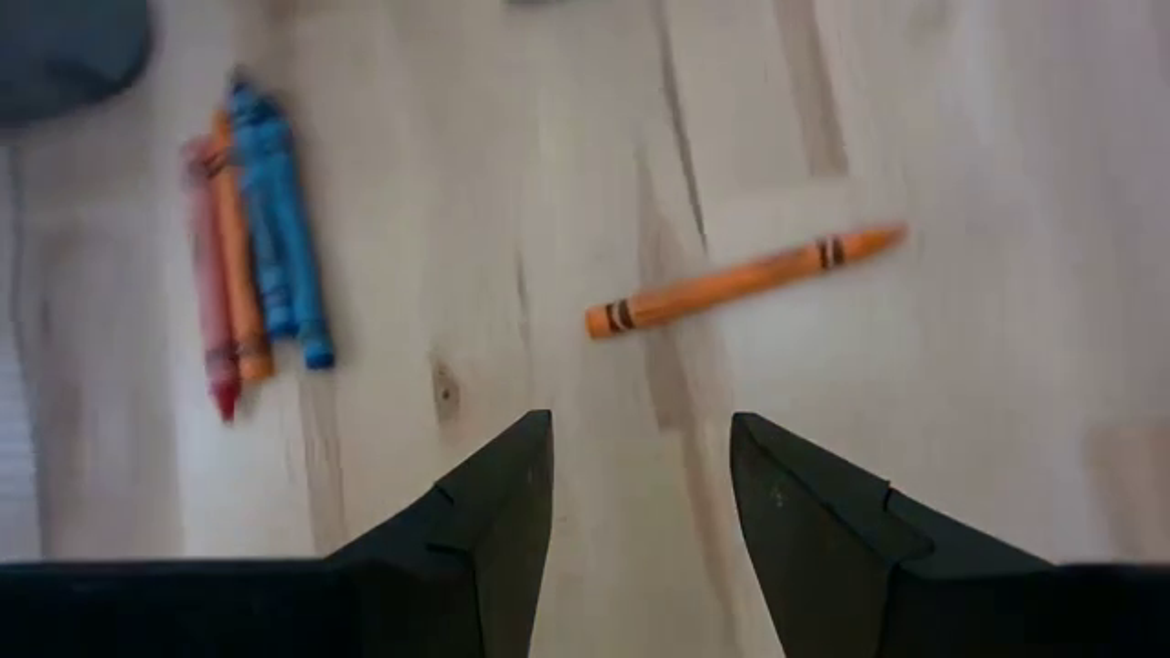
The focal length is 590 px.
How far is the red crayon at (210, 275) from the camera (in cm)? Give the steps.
Physical size ≈ 9.3 cm
Endpoints: (194, 140), (228, 419)
Size in pixels = sqrt((228 - 194)^2 + (419 - 140)^2) = 281 px
Distance from the camera = focal length * physical size / size in pixels = 590 * 9.3 / 281 = 19.5 cm
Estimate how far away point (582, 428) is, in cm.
17.2
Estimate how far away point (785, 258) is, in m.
0.17
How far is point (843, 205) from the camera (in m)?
0.17
